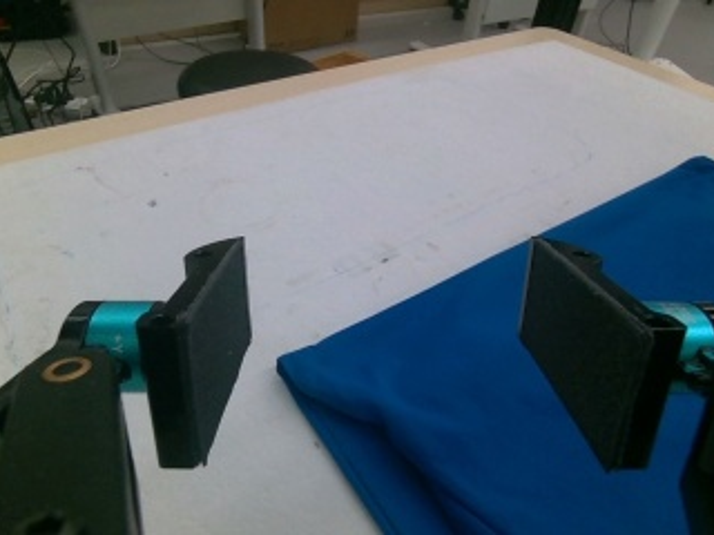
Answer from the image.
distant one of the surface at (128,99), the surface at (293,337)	surface at (128,99)
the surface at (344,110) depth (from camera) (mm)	411
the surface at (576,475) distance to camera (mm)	192
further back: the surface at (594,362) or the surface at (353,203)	surface at (353,203)
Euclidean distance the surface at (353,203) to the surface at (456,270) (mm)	82
